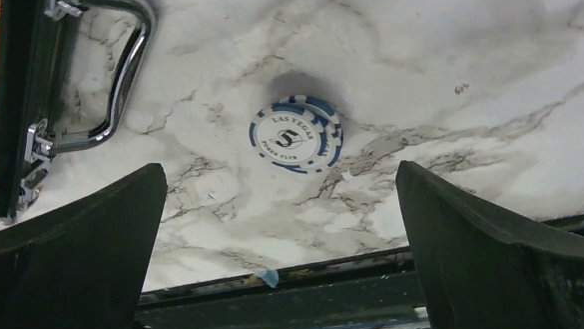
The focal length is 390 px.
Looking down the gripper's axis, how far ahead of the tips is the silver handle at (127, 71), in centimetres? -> 7.1
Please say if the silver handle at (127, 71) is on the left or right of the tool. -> left
